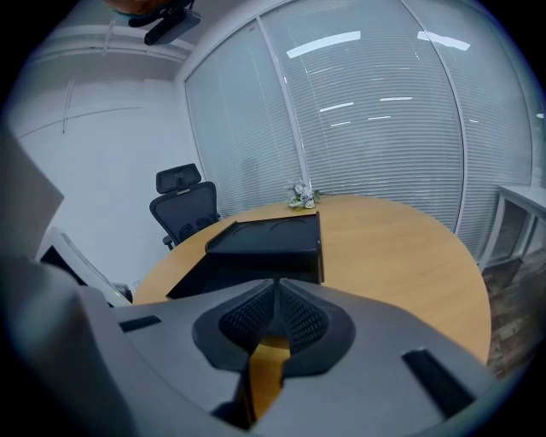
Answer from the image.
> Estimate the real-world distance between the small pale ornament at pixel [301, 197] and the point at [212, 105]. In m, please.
~1.160 m
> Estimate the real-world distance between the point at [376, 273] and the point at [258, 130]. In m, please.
~0.974 m
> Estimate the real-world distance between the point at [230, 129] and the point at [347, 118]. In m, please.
~0.828 m
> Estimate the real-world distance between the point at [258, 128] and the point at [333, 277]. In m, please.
~0.947 m
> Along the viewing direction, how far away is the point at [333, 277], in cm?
~18.5 cm
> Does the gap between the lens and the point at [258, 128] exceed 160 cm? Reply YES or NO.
NO
